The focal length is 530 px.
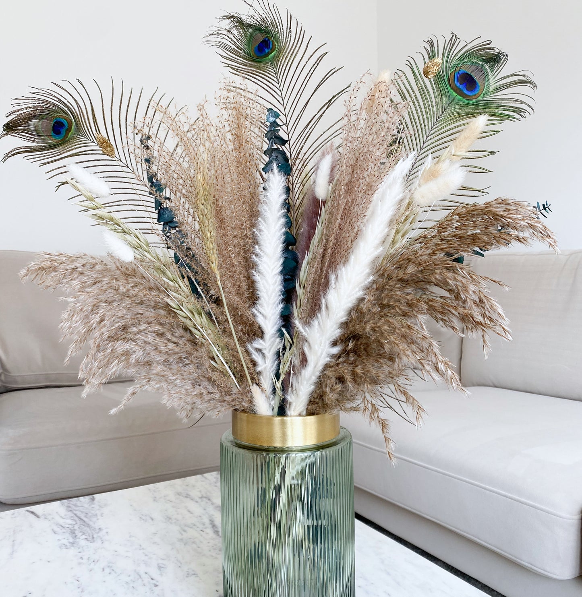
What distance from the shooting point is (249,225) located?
1.85ft

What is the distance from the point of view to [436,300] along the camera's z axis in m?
0.50

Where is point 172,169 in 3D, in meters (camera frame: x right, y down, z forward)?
(-0.12, -0.13, 0.54)

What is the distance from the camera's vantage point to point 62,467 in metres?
1.46

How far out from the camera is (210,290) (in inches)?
22.8

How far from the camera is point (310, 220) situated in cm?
58

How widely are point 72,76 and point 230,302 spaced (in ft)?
7.71

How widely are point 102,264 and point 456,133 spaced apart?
0.41 m

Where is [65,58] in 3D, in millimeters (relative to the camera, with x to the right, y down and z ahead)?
(-1034, -1100, 2443)

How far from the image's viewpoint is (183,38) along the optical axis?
2.73 m

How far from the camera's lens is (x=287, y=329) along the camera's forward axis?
58 centimetres

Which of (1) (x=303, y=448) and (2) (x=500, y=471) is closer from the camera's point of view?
(1) (x=303, y=448)

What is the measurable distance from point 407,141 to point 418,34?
269 cm

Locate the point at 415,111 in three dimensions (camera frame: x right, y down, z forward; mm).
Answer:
(149, -224, 641)

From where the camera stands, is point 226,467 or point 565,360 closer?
point 226,467

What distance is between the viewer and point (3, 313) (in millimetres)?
1892

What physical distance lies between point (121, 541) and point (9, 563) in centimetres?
15

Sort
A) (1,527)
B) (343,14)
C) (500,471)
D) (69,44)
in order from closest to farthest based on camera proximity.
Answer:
(1,527)
(500,471)
(69,44)
(343,14)

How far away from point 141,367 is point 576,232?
6.63 feet

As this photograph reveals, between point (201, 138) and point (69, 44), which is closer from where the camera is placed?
point (201, 138)

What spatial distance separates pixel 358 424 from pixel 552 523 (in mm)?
610

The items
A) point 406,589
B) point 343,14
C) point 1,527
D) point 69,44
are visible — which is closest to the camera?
point 406,589

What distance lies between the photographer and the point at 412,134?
59 cm
